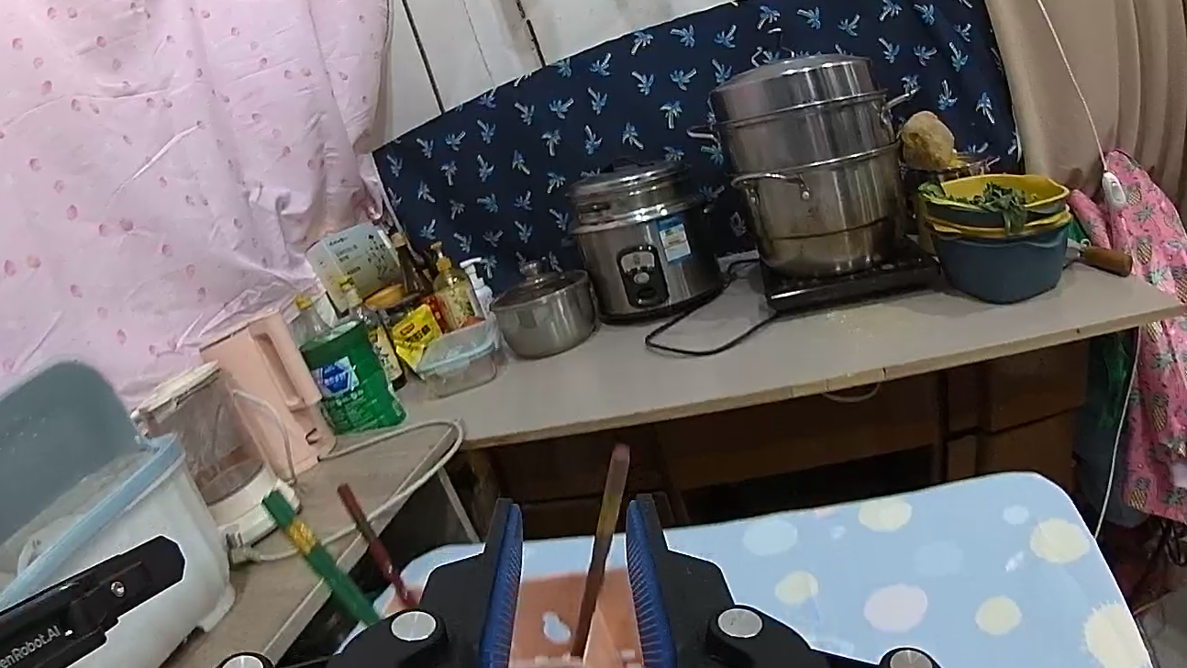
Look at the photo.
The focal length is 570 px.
Find the depth of the rice cooker @ (642,230). (in cm) Answer in JSON.
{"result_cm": 91.7}
Do you know how wide the rice cooker @ (642,230) is? (in cm) Answer in JSON.
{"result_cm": 23.1}
